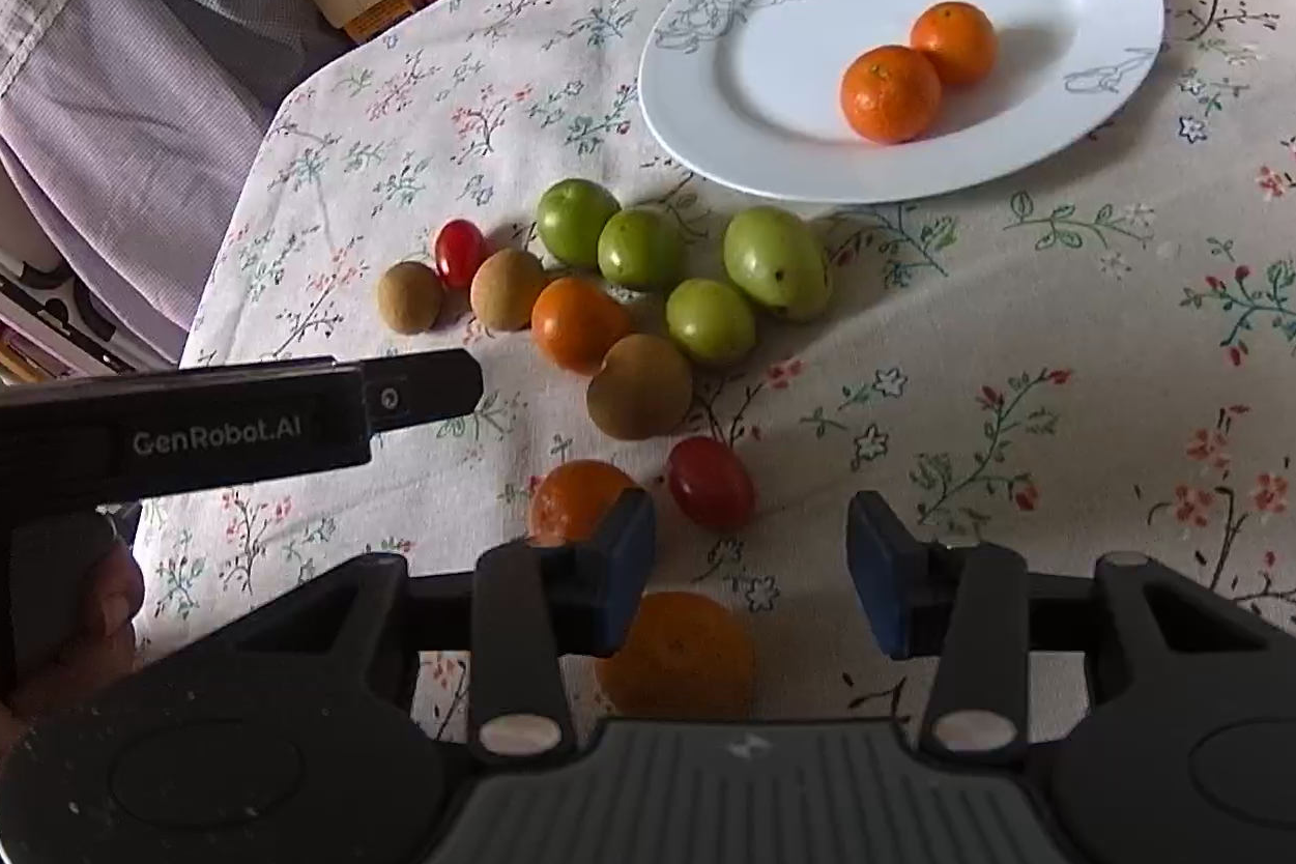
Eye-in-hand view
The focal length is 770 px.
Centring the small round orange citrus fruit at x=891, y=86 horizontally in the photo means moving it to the left.
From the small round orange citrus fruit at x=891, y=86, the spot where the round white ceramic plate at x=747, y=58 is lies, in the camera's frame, 4 centimetres to the left, 3 centimetres up and 7 centimetres forward.
